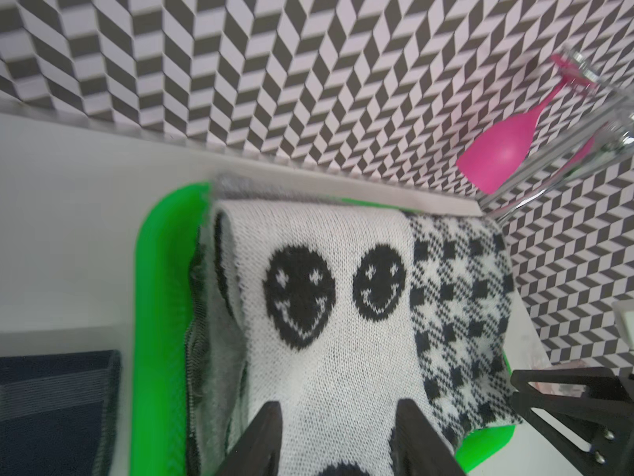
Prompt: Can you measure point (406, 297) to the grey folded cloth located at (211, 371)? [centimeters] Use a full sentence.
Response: Point (406, 297) and the grey folded cloth located at (211, 371) sit about 17.9 cm from each other.

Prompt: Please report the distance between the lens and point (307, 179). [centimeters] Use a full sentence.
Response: Point (307, 179) sits 46.1 cm from the camera.

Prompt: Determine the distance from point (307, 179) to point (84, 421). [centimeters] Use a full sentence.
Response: The straight-line distance between point (307, 179) and point (84, 421) is 38.2 cm.

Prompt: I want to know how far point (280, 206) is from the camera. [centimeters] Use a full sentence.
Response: The depth of point (280, 206) is 19.6 cm.

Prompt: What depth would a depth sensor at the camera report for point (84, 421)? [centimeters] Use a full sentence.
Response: In camera coordinates, point (84, 421) has a depth of 18.5 cm.

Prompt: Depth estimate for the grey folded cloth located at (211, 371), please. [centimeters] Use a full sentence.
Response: The camera sees the grey folded cloth located at (211, 371) at a depth of 17.9 cm.

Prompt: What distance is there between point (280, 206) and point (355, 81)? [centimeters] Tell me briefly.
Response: Straight-line distance, point (280, 206) to point (355, 81): 25.9 cm.

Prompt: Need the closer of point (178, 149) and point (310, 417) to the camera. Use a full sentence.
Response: Between point (310, 417) and point (178, 149), the nearer to the camera turns out to be point (310, 417).

